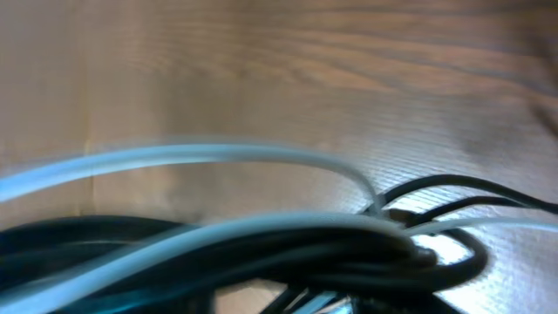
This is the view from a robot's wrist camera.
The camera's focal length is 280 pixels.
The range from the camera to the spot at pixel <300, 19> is 260 mm.
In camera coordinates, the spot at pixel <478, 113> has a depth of 178 mm.
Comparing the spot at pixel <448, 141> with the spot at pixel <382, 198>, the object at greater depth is the spot at pixel <382, 198>.
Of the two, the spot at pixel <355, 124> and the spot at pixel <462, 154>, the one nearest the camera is the spot at pixel <462, 154>.
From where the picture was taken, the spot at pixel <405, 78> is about 205 mm away.
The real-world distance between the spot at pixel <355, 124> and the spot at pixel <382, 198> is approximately 65 mm.
